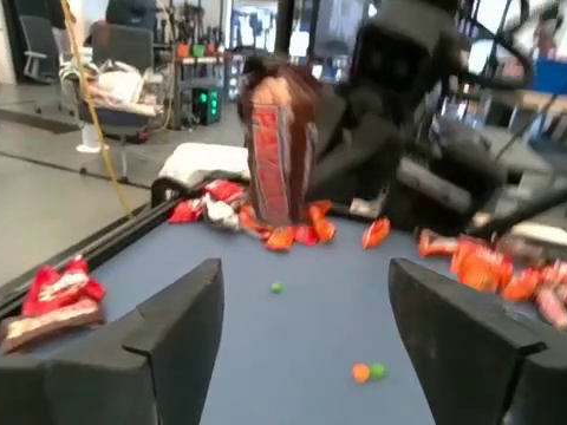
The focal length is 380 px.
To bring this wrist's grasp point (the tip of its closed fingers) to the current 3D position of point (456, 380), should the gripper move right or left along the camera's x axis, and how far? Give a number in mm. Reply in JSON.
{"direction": "right", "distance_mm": 27}

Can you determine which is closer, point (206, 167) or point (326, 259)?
point (326, 259)

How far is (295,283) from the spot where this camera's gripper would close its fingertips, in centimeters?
39.4

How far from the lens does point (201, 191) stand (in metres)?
0.699

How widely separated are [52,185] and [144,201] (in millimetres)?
756

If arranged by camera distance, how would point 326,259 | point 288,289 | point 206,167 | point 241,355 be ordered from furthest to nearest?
point 206,167
point 326,259
point 288,289
point 241,355

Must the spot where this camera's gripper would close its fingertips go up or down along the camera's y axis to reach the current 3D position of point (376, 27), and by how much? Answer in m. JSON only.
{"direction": "up", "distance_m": 0.134}

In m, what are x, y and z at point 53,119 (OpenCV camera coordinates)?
(-2.673, -1.078, 4.340)

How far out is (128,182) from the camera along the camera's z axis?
303.6cm

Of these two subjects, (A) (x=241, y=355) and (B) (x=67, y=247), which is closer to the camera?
(A) (x=241, y=355)

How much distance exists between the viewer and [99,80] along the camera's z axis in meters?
2.870

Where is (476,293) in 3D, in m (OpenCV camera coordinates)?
(0.041, 0.017, 0.083)

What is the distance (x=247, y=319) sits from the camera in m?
0.422

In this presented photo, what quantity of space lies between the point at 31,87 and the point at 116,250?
622.2 centimetres

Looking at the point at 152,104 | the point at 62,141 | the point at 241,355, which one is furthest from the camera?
the point at 62,141

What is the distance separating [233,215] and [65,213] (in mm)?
2310

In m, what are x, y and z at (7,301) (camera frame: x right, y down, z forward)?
(-0.280, 0.091, 0.375)

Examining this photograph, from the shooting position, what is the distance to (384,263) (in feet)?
1.875

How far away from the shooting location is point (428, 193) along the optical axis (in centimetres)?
26.0

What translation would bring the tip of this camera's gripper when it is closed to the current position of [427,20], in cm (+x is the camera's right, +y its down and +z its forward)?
(8.3, -13.9, 13.1)

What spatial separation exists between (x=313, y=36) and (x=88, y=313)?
35.26 inches

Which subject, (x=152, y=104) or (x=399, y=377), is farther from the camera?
(x=152, y=104)

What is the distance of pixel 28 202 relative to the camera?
8.380 feet

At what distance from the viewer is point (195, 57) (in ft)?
15.732

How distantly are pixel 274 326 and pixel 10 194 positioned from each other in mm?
2956

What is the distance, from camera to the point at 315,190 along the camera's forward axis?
0.216m

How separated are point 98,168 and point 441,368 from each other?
359.8cm
